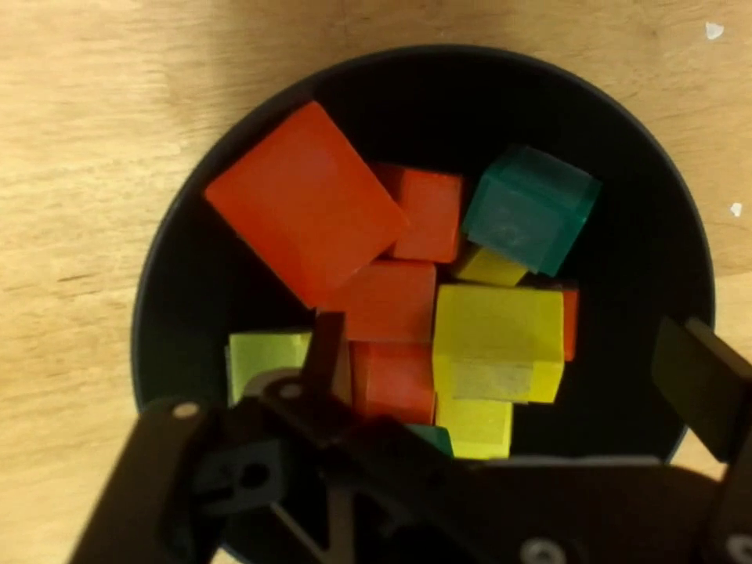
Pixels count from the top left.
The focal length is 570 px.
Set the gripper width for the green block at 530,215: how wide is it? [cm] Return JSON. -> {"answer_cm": 3.5}
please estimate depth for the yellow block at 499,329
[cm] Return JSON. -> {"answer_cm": 18.6}
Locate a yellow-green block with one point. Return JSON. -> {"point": [262, 356]}
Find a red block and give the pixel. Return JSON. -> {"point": [307, 207]}
